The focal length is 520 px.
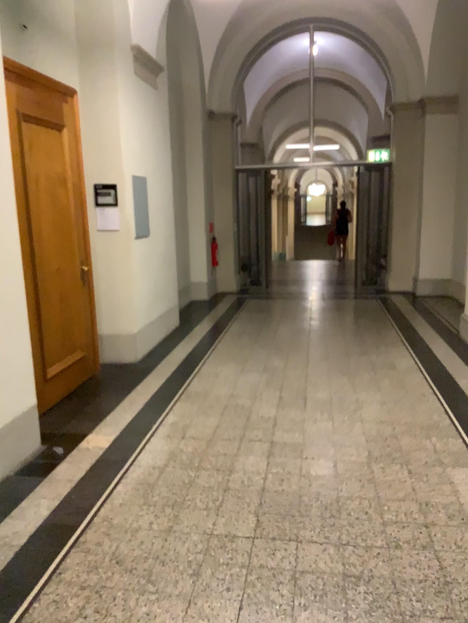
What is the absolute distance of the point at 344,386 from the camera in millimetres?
4336

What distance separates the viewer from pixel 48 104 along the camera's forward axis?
4016 mm

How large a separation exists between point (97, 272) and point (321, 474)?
2.98 m

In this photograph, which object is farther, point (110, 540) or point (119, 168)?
point (119, 168)

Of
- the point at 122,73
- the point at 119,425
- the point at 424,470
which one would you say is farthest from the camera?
the point at 122,73

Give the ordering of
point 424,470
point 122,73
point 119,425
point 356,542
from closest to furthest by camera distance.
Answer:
point 356,542 < point 424,470 < point 119,425 < point 122,73

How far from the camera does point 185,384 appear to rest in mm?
4496

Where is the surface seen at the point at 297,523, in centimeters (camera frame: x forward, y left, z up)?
(251, -31, -105)

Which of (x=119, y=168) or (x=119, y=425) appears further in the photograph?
(x=119, y=168)

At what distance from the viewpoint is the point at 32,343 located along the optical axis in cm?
326

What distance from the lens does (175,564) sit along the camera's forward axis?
2.24 m

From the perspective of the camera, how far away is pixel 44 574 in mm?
2188

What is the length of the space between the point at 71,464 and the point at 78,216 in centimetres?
231

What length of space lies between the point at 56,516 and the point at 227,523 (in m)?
0.86

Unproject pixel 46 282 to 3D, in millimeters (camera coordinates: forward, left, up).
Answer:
(3963, 1413, 169)

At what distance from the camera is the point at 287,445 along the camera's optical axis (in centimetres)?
331

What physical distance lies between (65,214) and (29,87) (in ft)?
3.28

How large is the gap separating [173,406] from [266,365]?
1257 millimetres

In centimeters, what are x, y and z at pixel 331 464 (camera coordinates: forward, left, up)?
(305, -57, -93)

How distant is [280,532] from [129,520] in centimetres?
74

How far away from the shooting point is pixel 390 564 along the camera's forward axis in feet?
7.26

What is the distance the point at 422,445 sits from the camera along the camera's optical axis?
10.7ft
